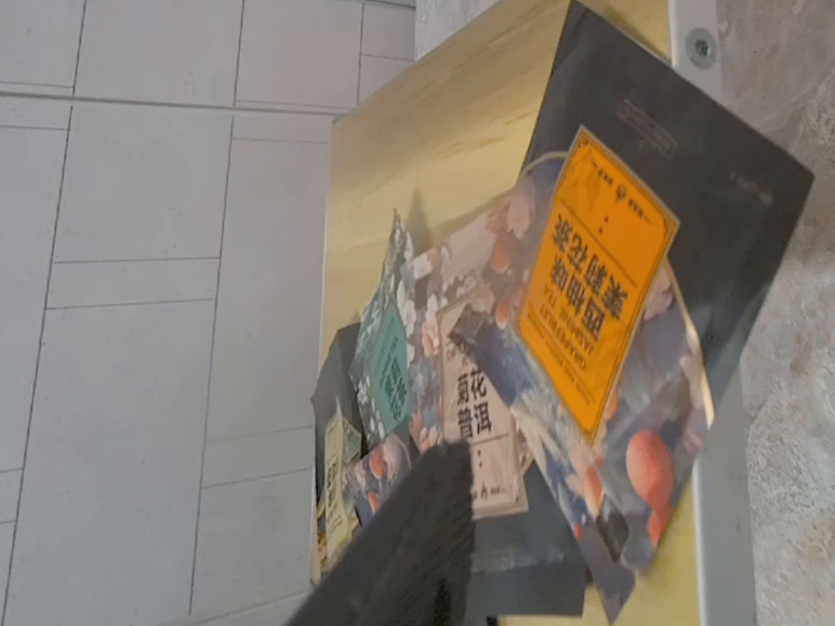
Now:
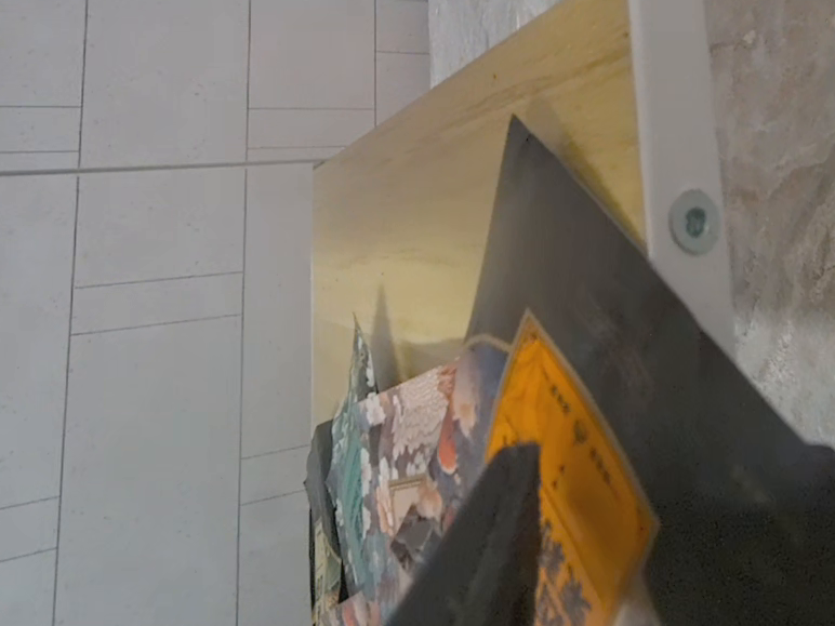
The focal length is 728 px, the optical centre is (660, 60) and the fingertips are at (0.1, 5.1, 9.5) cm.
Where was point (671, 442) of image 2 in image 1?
[689, 173]
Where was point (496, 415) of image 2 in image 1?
[553, 204]
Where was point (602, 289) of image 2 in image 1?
[640, 96]
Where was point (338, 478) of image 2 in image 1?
[364, 361]
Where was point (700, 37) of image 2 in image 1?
out of view
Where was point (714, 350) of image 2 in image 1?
[722, 111]
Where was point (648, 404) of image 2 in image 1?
[673, 157]
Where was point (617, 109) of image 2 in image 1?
out of view
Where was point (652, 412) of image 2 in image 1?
[676, 160]
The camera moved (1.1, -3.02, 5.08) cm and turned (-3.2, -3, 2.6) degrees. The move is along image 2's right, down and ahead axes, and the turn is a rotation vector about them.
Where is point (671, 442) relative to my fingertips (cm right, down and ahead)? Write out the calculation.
In image 1: (689, 173)
Lens distortion: small
Corrected for the turn = (689, 173) rotated by (3.2, 3, -2.6) degrees = (731, 130)
Shift in y = 130 - 442 = -312 px
Pixels from centre = 130 - 60 = 70 px
Depth = (focal length * move down - pixels from centre * move ahead) / shift = (728 * (-3.02) - 70 * 5.08) / (-312) = (-2198.56 - 355.6) / (-312) = -2554.16 / (-312) = 8.2 cm
Right of the camera ≈ 0.1 cm
Down from the camera ≈ 4.0 cm
Offset = (right, down, depth) - fingertips = (0.1, 4.0, 8.2) - (0.1, 5.1, 9.5) = (0.0, -1.1, -1.3) cm
Between the fingers? maybe
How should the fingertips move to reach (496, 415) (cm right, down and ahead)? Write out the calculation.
In image 1: (553, 204)
Lens distortion: small
Corrected for the turn = (553, 204) rotated by (3.2, 3, -2.6) degrees = (598, 165)
Shift in y = 165 - 415 = -250 px
Pixels from centre = 165 - 60 = 105 px
Depth = (focal length * move down - pixels from centre * move ahead) / shift = (728 * (-3.02) - 105 * 5.08) / (-250) = (-2198.56 - 533.4) / (-250) = -2731.96 / (-250) = 10.9 cm
Right of the camera ≈ -2.4 cm
Down from the camera ≈ 4.9 cm
Offset = (right, down, depth) - fingertips = (-2.4, 4.9, 10.9) - (0.1, 5.1, 9.5) = (-2.5, -0.2, 1.4) cm
Between the fingers? maybe
